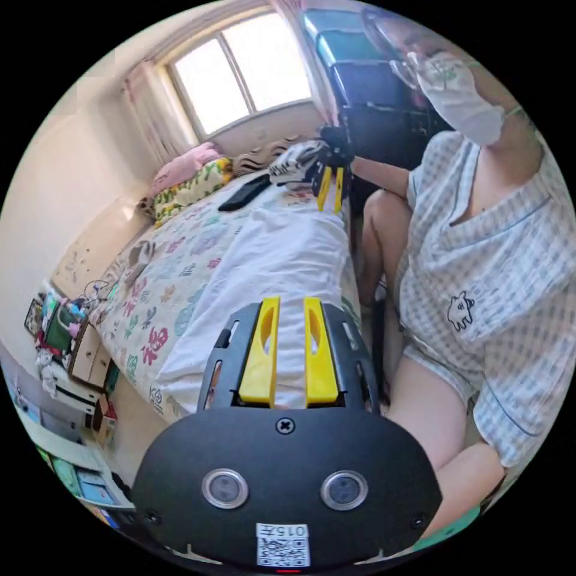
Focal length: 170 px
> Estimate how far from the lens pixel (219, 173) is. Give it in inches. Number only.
44.0
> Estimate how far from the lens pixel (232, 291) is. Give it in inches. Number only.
13.5
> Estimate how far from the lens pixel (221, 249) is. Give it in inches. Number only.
18.2
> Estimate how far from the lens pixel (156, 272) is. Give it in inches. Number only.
20.6
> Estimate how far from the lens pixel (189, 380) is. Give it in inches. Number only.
8.7
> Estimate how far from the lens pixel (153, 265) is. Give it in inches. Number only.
22.6
